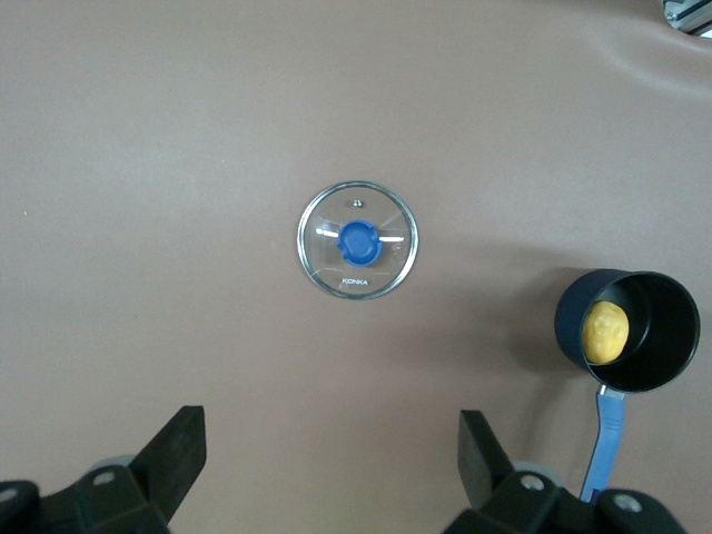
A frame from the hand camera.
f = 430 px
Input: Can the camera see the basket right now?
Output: No.
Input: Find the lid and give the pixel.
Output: x=359, y=239
